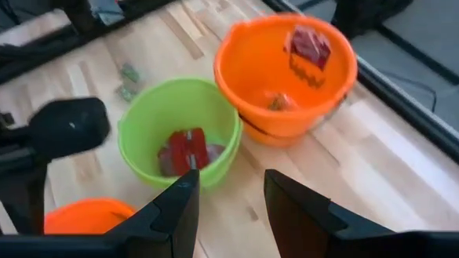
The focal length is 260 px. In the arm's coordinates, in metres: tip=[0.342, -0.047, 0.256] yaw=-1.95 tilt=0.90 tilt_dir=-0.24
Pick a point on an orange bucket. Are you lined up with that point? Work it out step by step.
Orange bucket: pixel (263, 71)
Spot straight below the gripper: (257, 255)
Error right in the picture ≈ 0.032 m
Error up in the picture ≈ 0.262 m
Picture right, in the arm's axes = (cos(yaw), sin(yaw)) = (cos(-1.95), sin(-1.95)) = (-0.370, -0.929)
Picture up, in the arm's axes = (-sin(yaw), cos(yaw)) = (0.929, -0.370)
Move = error right × picture right + error up × picture up = 0.032 × (-0.370, -0.929) + 0.262 × (0.929, -0.370) = (0.232, -0.127) m
Target = tip + move = (0.342, -0.047) + (0.232, -0.127) = (0.574, -0.174) m
Distance to move = √(0.232² + (-0.127)²) = 0.264 m
Lined up (within 0.02 m)? 0.264 ≥ 0.02, so no
